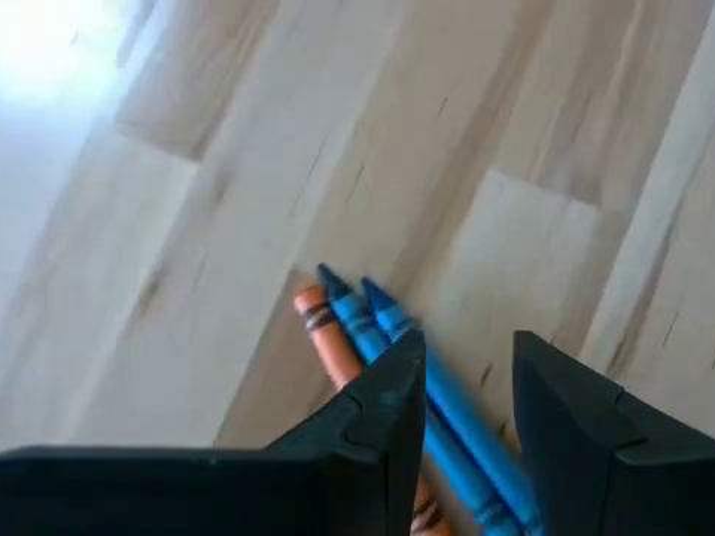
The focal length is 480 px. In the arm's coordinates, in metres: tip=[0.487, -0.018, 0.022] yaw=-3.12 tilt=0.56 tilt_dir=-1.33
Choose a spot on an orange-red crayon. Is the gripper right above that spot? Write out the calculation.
Orange-red crayon: pixel (334, 350)
Spot straight below the gripper: (478, 358)
Error right in the picture ≈ -0.041 m
Error up in the picture ≈ 0.003 m
Picture right, in the arm's axes = (cos(yaw), sin(yaw)) = (cos(-3.12), sin(-3.12)) = (-1.000, -0.022)
Picture up, in the arm's axes = (-sin(yaw), cos(yaw)) = (0.022, -1.000)
Move = error right × picture right + error up × picture up = -0.041 × (-1.000, -0.022) + 0.003 × (0.022, -1.000) = (0.041, -0.002) m
Goal = tip + move = (0.487, -0.018) + (0.041, -0.002) = (0.528, -0.020) m
Distance to move = √(0.041² + (-0.002)²) = 0.041 m
Lined up (within 0.02 m)? 0.041 ≥ 0.02, so no
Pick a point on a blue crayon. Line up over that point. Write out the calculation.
Blue crayon: pixel (480, 441)
Spot straight below the gripper: (478, 358)
Error right in the picture ≈ 0.000 m
Error up in the picture ≈ -0.022 m
Picture right, in the arm's axes = (cos(yaw), sin(yaw)) = (cos(-3.12), sin(-3.12)) = (-1.000, -0.022)
Picture up, in the arm's axes = (-sin(yaw), cos(yaw)) = (0.022, -1.000)
Move = error right × picture right + error up × picture up = 0.000 × (-1.000, -0.022) + (-0.022) × (0.022, -1.000) = (0.000, 0.022) m
Goal = tip + move = (0.487, -0.018) + (0.000, 0.022) = (0.487, 0.004) m
Distance to move = √(0.000² + 0.022²) = 0.022 m
Lined up before the move (within 0.02 m)? 0.022 ≥ 0.02, so no
